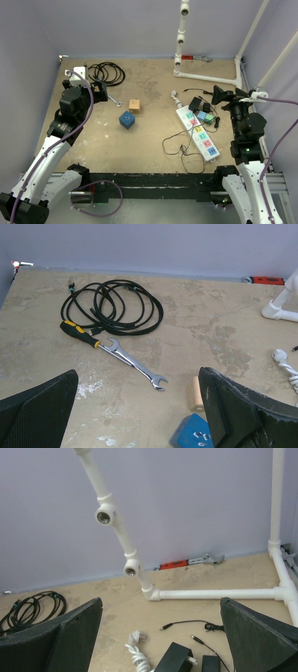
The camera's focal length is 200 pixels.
Find the distance between the black plug adapter @ <174, 656> and the camera. Use mm. No need to be exact. 389 mm.
In this wrist-cam shot, is the black plug adapter @ <174, 656> right of the fingers? (Y/N) Y.
